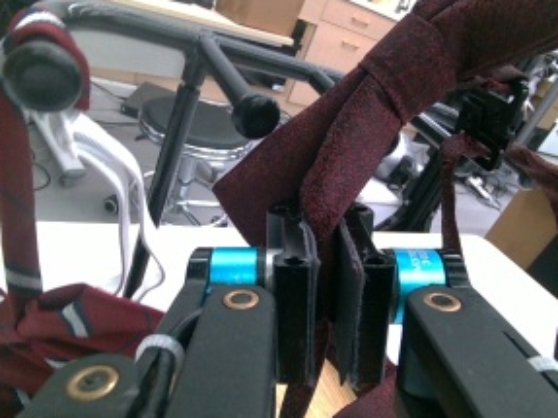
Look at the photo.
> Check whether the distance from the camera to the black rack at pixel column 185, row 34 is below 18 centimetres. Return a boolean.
True
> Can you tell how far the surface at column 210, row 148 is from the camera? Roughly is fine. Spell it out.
One hundred eleven centimetres
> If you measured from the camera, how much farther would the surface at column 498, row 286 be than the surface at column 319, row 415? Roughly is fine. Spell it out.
Twenty-four centimetres
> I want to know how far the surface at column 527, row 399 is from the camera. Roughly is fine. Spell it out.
Five centimetres
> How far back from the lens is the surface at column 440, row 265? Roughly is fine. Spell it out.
Eight centimetres
